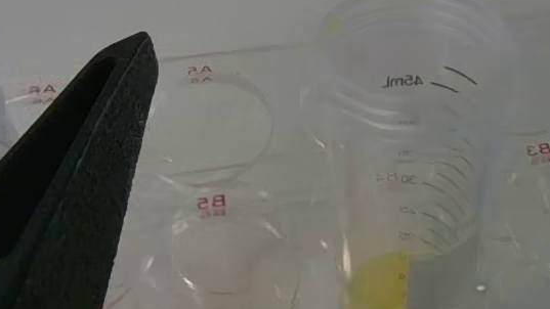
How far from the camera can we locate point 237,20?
38.6cm

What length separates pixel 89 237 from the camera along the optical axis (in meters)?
0.096

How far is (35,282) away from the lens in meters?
0.080

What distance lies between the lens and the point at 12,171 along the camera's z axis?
92 millimetres

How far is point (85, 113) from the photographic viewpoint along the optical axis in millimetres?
104

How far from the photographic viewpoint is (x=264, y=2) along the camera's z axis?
39.4 cm

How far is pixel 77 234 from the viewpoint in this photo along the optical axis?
3.60 inches

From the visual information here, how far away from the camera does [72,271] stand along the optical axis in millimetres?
90
